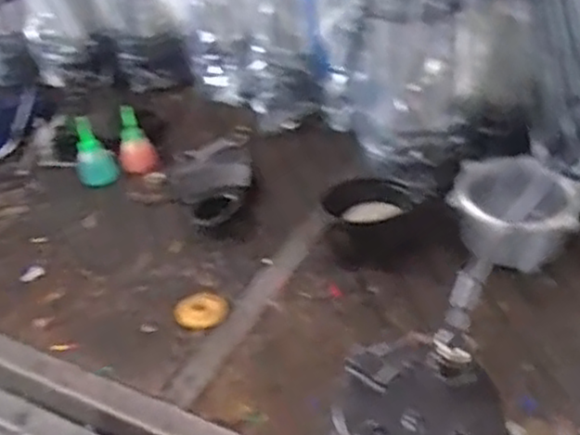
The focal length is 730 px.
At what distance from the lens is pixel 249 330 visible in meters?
0.92

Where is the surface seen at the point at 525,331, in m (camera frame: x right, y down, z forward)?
(0.299, 0.145, 0.920)

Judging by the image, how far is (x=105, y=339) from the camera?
0.94m

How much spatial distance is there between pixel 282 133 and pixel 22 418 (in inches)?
25.14

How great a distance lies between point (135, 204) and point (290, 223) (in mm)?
272

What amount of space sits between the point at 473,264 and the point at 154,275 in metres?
0.60

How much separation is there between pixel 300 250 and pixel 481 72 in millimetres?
354

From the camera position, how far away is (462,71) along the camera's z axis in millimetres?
1001

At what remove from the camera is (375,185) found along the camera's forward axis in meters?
1.05

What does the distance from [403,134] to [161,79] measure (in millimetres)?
649

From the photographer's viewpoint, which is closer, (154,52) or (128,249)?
(128,249)

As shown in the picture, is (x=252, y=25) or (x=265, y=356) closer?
(x=265, y=356)

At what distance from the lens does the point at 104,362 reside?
91.8 centimetres

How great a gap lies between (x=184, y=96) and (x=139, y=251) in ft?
1.71

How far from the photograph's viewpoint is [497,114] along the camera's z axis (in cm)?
104.4

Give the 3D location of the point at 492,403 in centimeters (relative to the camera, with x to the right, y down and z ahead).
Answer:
(13.8, 12.7, 49.5)

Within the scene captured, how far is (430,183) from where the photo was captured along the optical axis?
106.8 centimetres

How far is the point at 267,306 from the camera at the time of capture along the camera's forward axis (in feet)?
3.10

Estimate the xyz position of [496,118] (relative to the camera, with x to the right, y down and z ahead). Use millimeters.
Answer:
(299, -143, 1046)

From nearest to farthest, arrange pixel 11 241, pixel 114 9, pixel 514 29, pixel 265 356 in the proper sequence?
pixel 265 356, pixel 514 29, pixel 11 241, pixel 114 9

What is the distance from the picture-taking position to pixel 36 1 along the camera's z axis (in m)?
1.39

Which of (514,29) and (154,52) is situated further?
(154,52)

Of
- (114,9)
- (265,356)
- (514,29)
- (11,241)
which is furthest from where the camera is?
(114,9)
